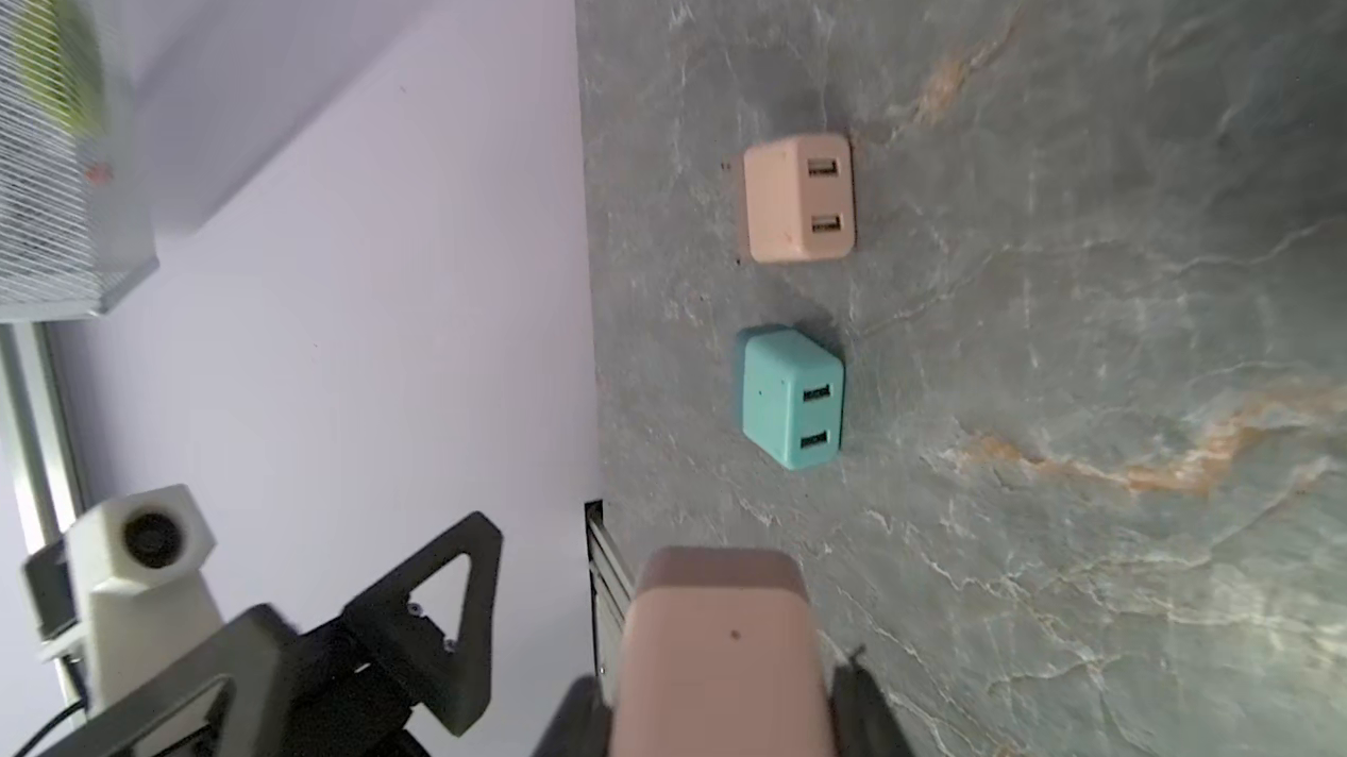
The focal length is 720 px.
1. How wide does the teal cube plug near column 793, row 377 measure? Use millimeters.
40
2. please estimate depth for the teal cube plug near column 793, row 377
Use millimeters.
257
